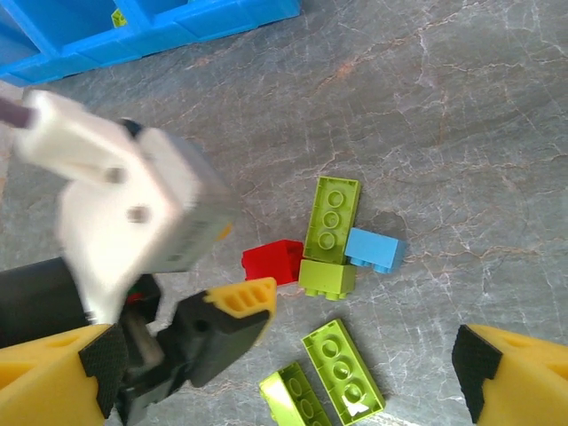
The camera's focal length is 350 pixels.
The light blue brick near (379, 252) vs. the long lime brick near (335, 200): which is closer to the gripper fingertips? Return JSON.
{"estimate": "light blue brick"}

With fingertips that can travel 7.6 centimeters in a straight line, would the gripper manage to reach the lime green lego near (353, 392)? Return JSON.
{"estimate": false}

